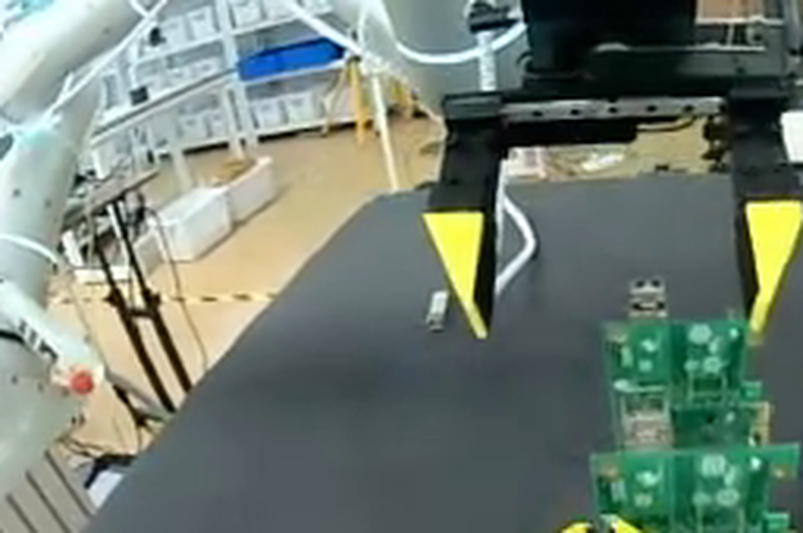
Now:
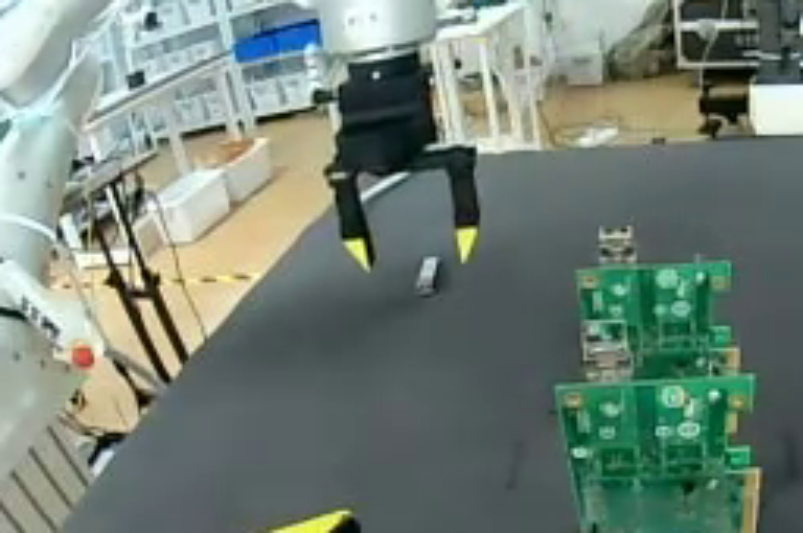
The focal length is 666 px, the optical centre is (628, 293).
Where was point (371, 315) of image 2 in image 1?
[383, 348]
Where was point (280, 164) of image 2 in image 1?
[283, 184]
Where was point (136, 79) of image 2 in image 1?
[139, 95]
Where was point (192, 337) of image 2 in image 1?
[195, 359]
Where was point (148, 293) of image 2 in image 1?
[149, 312]
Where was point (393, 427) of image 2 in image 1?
[407, 471]
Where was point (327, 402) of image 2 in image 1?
[338, 443]
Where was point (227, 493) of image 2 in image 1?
out of view
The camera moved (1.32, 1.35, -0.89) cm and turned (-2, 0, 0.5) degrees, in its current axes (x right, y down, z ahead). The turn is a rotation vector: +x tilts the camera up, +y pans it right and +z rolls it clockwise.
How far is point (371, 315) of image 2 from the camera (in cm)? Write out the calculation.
Same point in image 1: (383, 348)
Lens distortion: too large to triangulate
Depth by eye: about 54.9 cm
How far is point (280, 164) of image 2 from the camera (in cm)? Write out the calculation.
Same point in image 1: (283, 184)
Lens distortion: too large to triangulate
Depth by eye: about 356.7 cm
